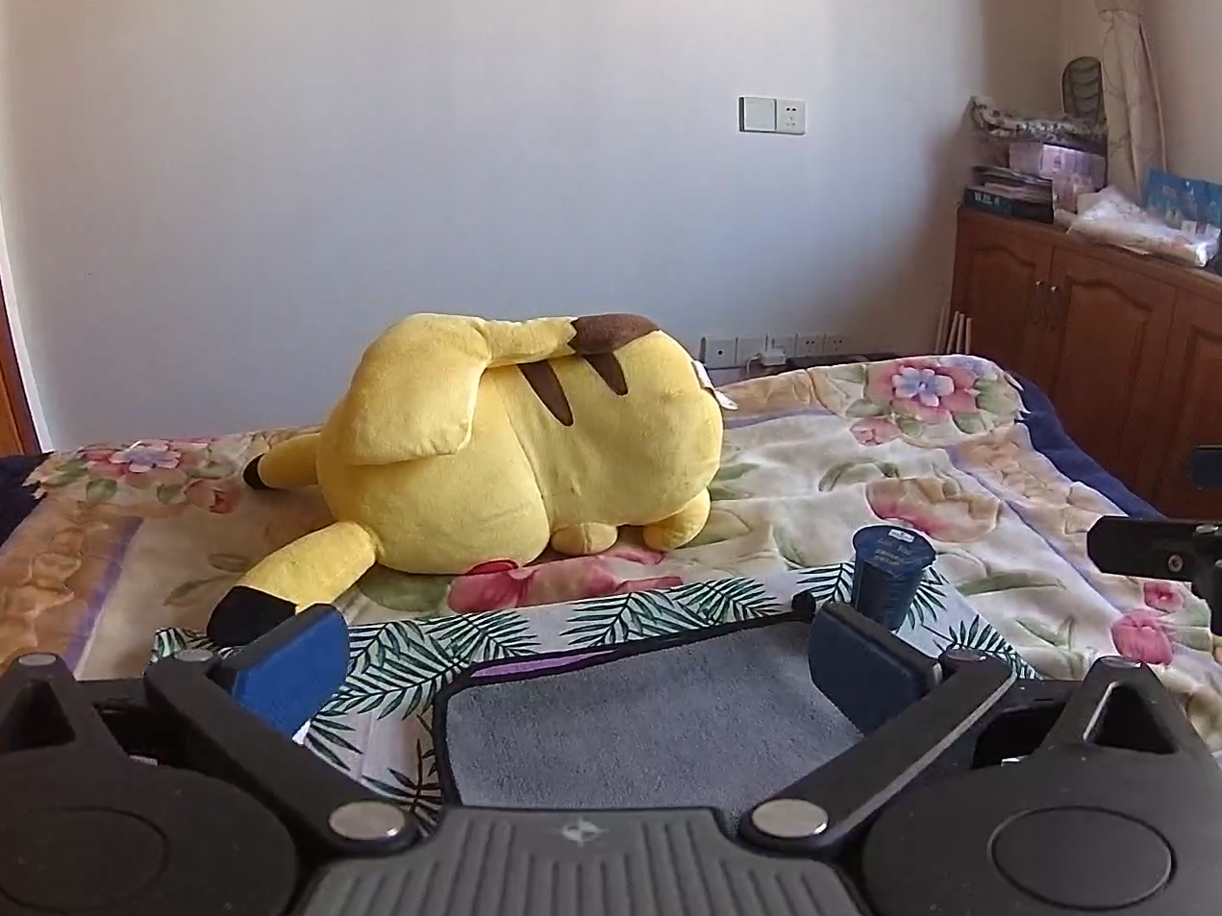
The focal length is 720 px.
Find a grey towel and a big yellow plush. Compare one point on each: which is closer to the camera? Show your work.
Grey towel: at (645, 712), depth ~ 44.8 cm
Big yellow plush: at (520, 453), depth ~ 63.2 cm
Compare the depths: 44.8 < 63.2
Closer to the camera: grey towel
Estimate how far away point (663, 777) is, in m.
0.393
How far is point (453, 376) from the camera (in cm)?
59.8
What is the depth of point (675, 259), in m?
1.639
